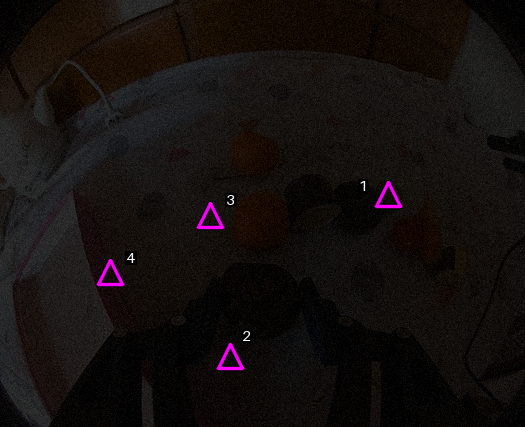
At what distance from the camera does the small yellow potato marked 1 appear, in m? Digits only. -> 0.141
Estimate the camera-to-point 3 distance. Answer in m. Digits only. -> 0.154
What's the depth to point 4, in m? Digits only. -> 0.128
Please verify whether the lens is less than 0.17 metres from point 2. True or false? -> True
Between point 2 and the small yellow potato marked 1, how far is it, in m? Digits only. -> 0.169
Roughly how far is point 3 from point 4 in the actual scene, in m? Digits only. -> 0.098
